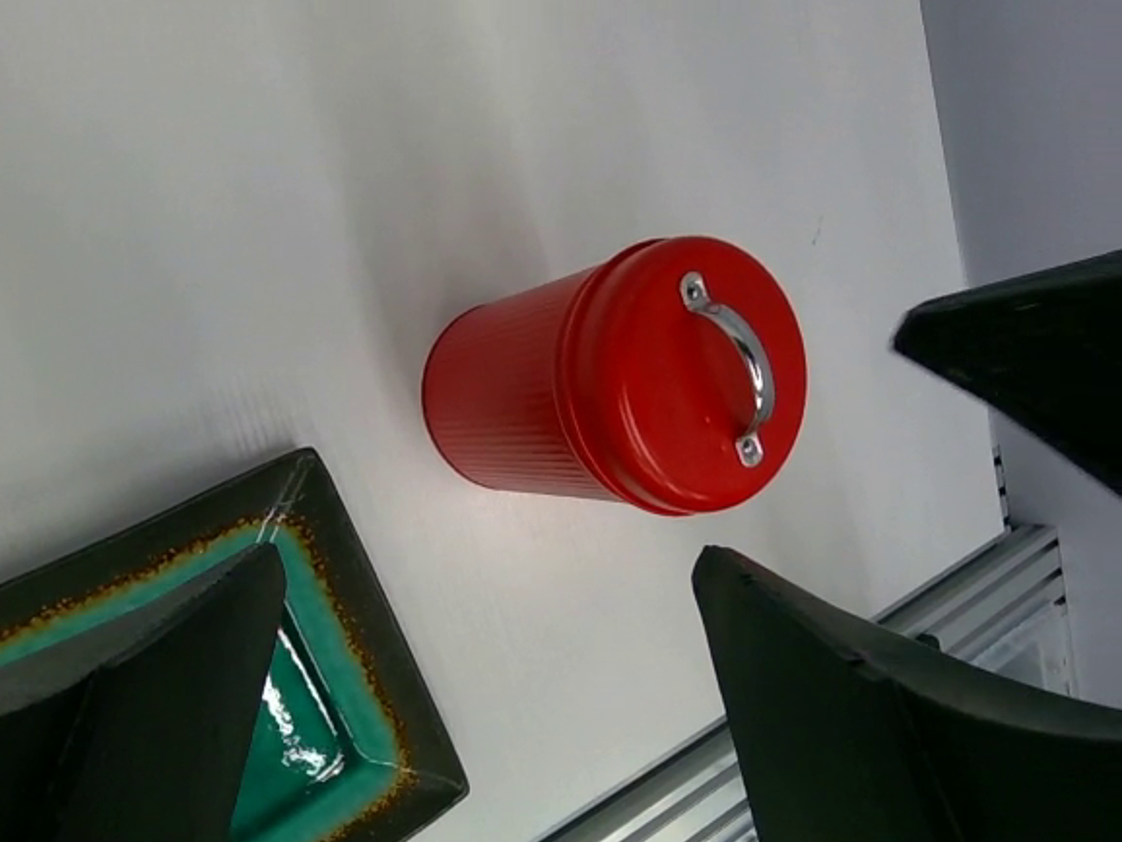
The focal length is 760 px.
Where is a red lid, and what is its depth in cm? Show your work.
Pixel: (659, 381)
Edges: (681, 239), (681, 513)
Size in the image = 513 − 239 = 274 px
True size ≈ 10.1 cm
Depth = focal length × true size / size in the image = 760 × 10.1 / 274 = 28.0 cm
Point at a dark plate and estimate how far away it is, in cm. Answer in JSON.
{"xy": [352, 765], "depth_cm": 38.1}
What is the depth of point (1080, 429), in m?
0.173
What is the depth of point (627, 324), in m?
0.266
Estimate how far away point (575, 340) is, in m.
0.277
